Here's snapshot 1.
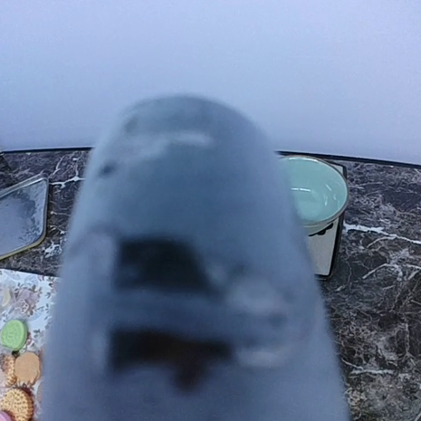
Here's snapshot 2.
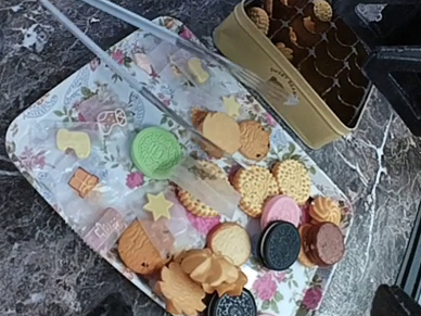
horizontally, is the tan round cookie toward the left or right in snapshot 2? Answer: right
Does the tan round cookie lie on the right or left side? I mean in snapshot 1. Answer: left
